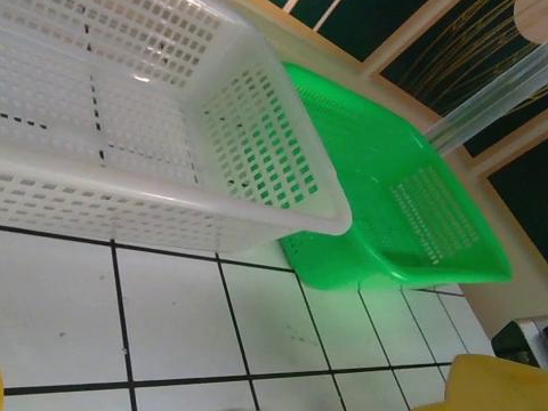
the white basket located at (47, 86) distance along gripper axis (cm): 31.3
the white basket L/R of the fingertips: left
